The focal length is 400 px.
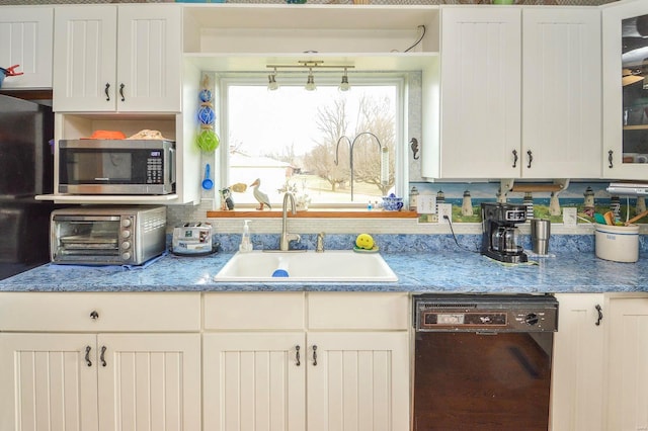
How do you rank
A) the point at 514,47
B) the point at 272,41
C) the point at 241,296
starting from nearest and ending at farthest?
1. the point at 241,296
2. the point at 514,47
3. the point at 272,41

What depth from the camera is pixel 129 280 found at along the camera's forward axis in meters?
1.71

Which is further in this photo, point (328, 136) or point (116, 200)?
point (328, 136)

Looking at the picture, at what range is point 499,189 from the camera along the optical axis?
7.59ft

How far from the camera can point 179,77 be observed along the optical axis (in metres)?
1.97

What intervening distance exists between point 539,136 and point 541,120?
75 millimetres

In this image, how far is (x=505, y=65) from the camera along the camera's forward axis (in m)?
1.97

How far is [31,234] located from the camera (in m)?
1.94

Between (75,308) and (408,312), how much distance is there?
1391mm

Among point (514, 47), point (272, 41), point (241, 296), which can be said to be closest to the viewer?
point (241, 296)

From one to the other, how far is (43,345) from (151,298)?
1.62 ft

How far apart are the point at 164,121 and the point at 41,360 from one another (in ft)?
4.37

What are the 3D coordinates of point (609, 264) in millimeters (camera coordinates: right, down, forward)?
(1455, 251, 2031)

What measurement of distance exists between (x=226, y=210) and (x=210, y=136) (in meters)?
0.44

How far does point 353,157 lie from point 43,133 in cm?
168

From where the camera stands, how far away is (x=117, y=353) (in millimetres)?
1671

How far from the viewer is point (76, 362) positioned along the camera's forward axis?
1668 mm

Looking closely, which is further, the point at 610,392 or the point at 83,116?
the point at 83,116

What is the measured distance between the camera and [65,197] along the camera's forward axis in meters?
1.90

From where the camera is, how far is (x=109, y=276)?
5.83 feet

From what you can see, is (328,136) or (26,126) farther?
(328,136)

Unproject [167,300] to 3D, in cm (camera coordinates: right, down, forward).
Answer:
(-65, 36, 166)

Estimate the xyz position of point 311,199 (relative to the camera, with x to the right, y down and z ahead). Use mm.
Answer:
(-79, -98, 2475)
